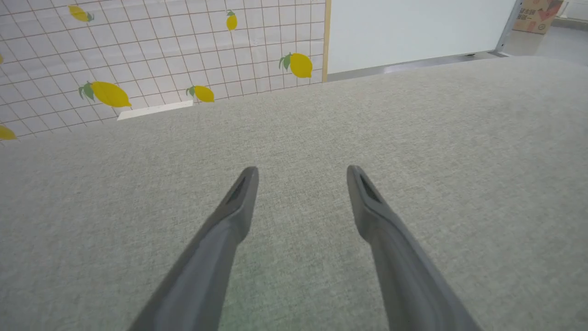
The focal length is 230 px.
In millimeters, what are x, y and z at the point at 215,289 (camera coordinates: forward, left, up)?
(63, 22, -38)

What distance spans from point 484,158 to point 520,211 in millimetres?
49

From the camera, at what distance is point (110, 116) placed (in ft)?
2.29

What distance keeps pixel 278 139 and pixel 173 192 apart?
0.308ft

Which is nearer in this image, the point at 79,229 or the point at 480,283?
the point at 480,283

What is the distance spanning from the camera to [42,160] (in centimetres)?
19.6

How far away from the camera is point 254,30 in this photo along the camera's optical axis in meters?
0.67

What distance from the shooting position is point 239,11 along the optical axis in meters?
0.63

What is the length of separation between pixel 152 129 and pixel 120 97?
0.61 metres

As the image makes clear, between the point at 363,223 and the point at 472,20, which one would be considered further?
the point at 472,20

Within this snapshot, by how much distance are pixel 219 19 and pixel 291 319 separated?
2.413 ft

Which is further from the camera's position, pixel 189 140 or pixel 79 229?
pixel 189 140

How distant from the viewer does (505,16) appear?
1.14 metres

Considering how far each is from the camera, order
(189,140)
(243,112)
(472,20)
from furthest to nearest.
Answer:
(472,20)
(243,112)
(189,140)

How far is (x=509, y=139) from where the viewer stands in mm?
187

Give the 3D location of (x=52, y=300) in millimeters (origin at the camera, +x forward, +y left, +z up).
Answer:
(105, 123, -74)

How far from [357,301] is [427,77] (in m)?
0.32

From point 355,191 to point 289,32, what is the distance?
0.74 meters

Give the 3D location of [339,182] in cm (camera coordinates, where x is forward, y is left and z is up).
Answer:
(15.6, -3.3, -1.8)

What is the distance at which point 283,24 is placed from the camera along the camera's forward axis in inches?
27.12

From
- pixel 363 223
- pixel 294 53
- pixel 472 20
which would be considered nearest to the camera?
pixel 363 223

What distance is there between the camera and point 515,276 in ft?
0.35

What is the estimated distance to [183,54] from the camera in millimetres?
655
